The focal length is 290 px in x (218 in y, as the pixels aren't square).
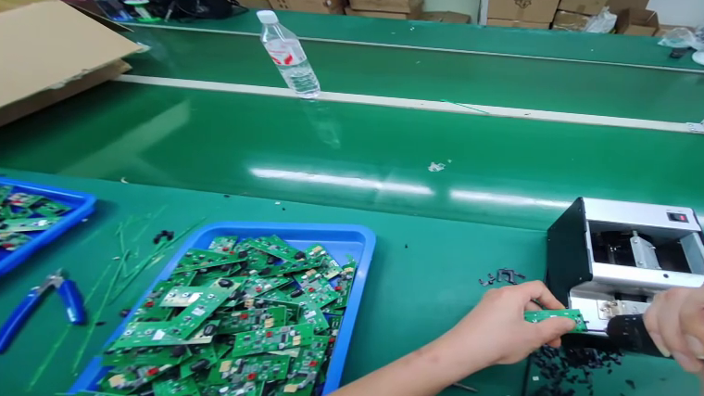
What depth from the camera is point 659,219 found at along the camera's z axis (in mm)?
225

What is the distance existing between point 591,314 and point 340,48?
1354mm

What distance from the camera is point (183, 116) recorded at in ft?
3.625

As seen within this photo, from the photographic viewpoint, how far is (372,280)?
43.9cm

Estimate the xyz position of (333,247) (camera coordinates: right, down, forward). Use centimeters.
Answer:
(-2.3, 9.9, 47.5)

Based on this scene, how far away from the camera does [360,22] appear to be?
1.209 m

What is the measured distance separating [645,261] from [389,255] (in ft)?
1.083

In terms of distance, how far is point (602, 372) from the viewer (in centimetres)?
27.0

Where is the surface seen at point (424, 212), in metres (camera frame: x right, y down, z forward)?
(0.119, 0.033, 0.488)

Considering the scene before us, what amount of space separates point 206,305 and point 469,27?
4.451ft

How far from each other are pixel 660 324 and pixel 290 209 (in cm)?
51.6

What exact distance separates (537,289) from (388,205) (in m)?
0.308

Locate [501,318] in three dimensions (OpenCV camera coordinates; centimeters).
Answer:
(13.1, 14.7, 24.0)

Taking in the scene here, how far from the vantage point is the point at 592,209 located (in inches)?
10.14

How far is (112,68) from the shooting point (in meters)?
1.028

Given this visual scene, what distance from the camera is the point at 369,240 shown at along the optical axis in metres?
0.434

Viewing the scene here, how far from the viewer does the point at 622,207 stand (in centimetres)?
25.1
